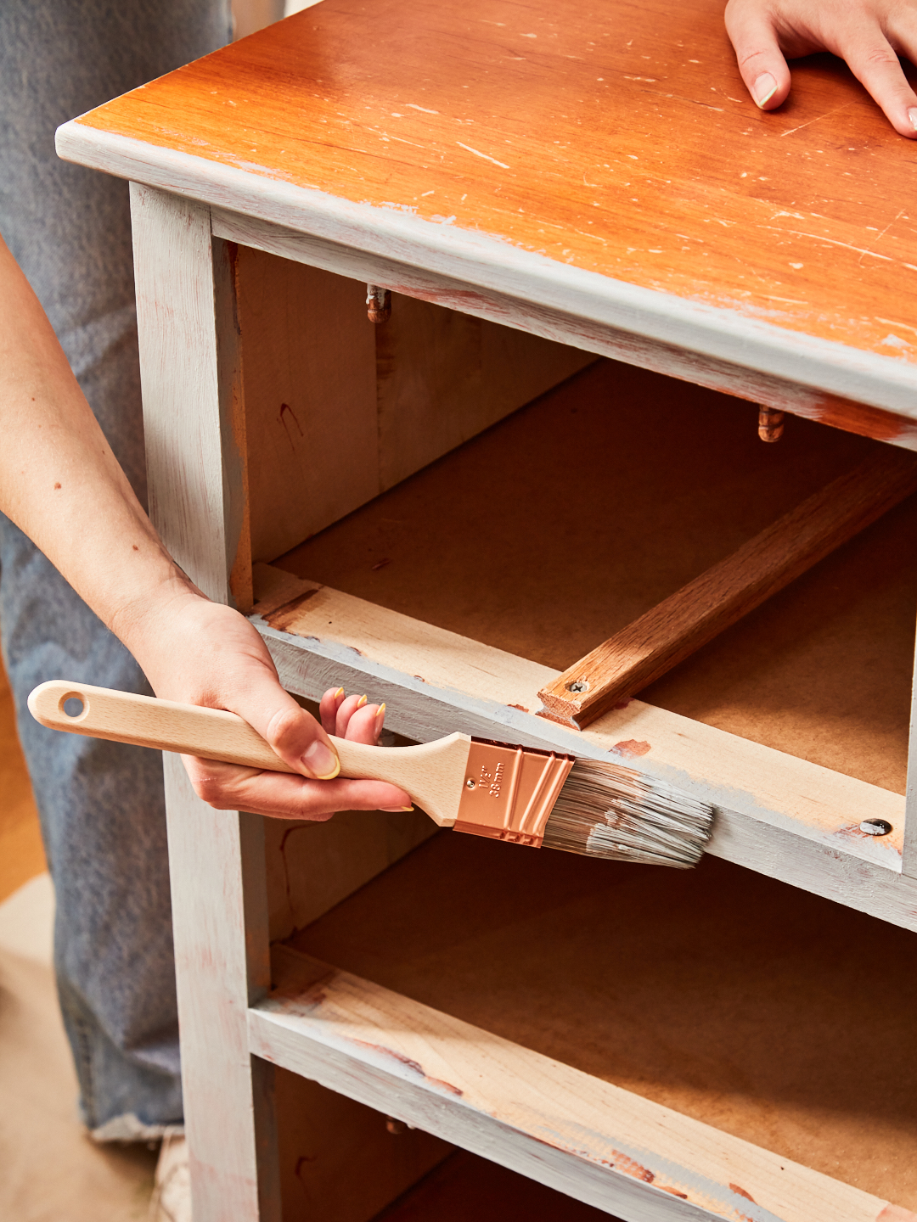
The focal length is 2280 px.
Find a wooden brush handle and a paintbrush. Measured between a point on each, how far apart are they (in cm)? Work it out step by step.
Wooden brush handle: pixel (244, 742), depth ≈ 86.7 cm
Paintbrush: pixel (430, 777), depth ≈ 87.4 cm
Offset across the image ≈ 7.2 cm
Depth offset = 87.4 - 86.7 = 0.7 cm
Total distance = √(offset across the image² + depth offset²) = √(7.2² + 0.7²) = 7.2 cm
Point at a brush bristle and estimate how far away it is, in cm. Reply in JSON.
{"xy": [627, 818], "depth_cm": 88.5}
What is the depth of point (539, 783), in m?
0.869
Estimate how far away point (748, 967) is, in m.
1.124
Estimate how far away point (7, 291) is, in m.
0.978
